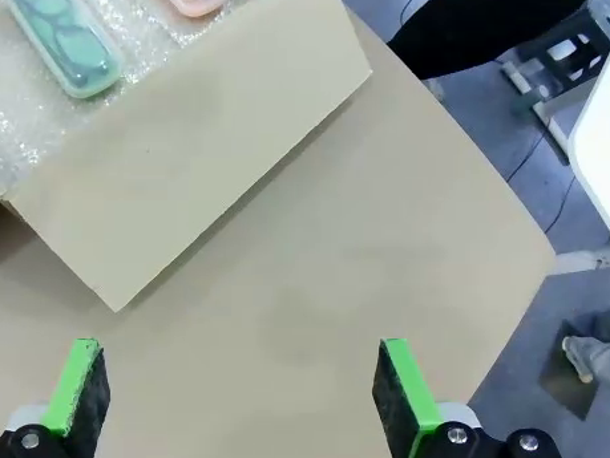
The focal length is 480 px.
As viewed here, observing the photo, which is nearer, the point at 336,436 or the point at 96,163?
the point at 96,163

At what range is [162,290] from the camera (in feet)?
1.321

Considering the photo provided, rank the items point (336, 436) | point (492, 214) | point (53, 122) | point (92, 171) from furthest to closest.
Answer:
1. point (492, 214)
2. point (336, 436)
3. point (53, 122)
4. point (92, 171)

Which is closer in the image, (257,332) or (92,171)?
(92,171)

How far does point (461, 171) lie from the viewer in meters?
0.535

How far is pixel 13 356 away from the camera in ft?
1.143

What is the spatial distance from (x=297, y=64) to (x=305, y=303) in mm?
219

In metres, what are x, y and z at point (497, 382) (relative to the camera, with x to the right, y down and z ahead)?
(0.684, 0.538, 1.544)

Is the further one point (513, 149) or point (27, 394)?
point (513, 149)

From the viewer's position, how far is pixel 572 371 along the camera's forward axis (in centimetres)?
167.9

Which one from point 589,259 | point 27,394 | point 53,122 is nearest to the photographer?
point 27,394

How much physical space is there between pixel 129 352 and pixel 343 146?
287 millimetres

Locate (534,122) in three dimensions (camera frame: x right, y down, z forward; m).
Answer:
(0.964, -0.441, 1.820)

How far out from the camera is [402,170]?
50.6 centimetres

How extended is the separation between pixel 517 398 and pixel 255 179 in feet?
5.120

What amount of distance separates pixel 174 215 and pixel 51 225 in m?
0.100

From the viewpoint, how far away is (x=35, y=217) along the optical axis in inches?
11.70

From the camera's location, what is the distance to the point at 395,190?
49.8 cm

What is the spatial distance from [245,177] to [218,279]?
0.309 feet

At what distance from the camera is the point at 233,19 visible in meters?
0.363

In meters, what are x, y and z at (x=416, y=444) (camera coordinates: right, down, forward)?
(0.028, 0.053, 0.108)

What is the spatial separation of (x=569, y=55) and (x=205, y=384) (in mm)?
2231

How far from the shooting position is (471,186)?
21.12 inches
